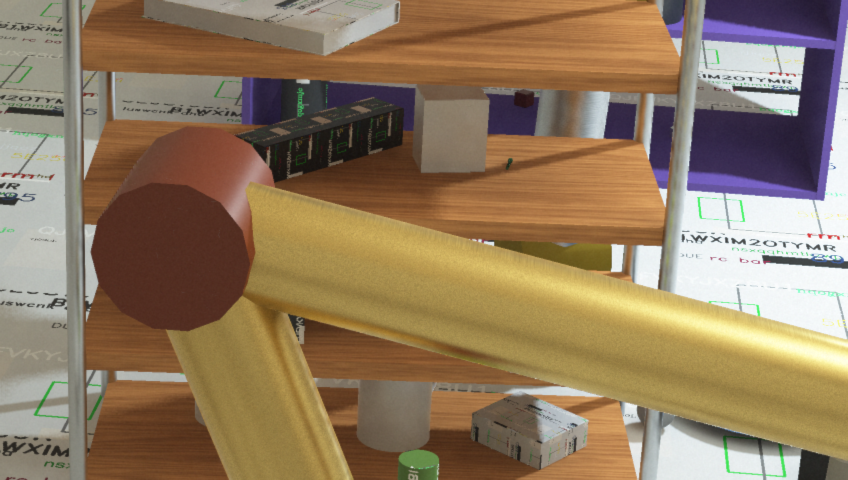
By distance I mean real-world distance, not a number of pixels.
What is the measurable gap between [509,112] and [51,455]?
1171 millimetres

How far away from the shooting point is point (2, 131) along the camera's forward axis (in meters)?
2.872

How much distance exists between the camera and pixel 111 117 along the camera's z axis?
6.667 ft

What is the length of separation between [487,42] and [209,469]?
1.581 ft

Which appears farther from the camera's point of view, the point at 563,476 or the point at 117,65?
the point at 563,476

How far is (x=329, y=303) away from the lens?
130.1cm

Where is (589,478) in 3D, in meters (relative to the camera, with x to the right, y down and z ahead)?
(0.157, 0.226, 1.998)

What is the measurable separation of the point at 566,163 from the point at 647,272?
563mm

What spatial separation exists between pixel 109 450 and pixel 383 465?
26.0 centimetres

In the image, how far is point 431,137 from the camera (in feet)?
6.330

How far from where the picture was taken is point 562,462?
2.025m

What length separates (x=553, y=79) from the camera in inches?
70.47

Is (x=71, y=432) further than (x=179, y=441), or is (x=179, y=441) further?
(x=179, y=441)

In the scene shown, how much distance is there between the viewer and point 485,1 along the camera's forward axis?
1.977 meters

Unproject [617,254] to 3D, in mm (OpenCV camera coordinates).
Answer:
(235, 18, 2569)

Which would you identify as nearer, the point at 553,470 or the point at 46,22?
the point at 553,470

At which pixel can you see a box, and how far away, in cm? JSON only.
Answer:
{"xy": [529, 430], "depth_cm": 202.0}

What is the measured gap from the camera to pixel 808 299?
246.9cm
